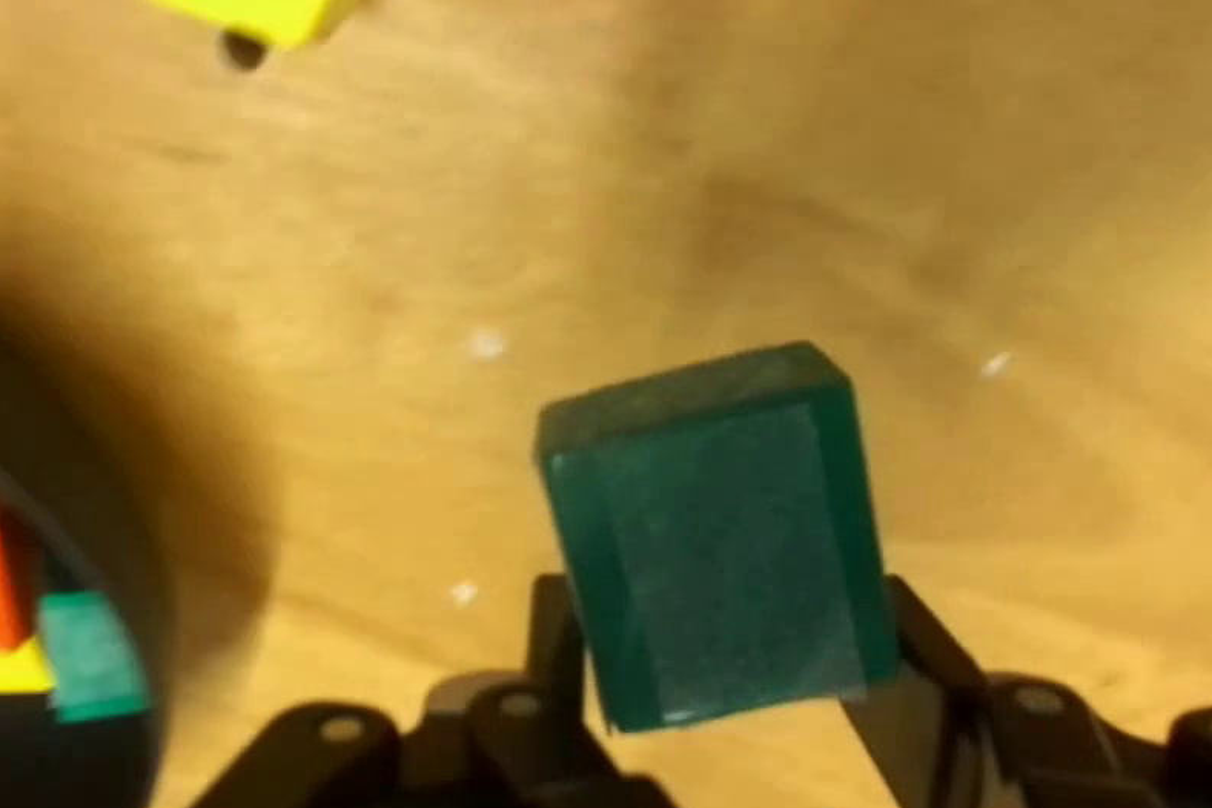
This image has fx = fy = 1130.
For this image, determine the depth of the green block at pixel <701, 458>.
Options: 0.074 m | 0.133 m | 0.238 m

0.133 m

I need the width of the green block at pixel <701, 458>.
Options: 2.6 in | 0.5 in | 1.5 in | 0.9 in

1.5 in

